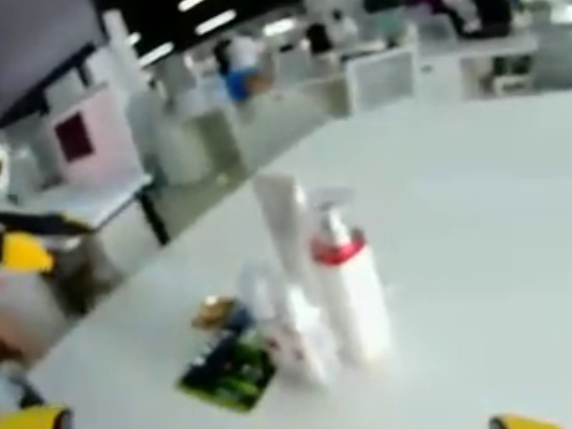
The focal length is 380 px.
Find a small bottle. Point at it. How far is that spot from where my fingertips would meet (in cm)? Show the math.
Where the fingertips would meet: at (303, 399), depth ≈ 12.8 cm
Small bottle: at (350, 294), depth ≈ 30.2 cm
Forward = object depth − fingertip depth = 30.2 − 12.8 = 17.4 cm
Right of the fingertips ≈ 5.2 cm
Down from the fingertips ≈ -1.4 cm
Straight-line distance = √(forward² + right² + down²) = √(17.4² + 5.2² + (-1.4)²) = 18.2 cm
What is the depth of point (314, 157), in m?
0.96
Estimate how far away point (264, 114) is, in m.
2.90
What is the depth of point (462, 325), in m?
0.33
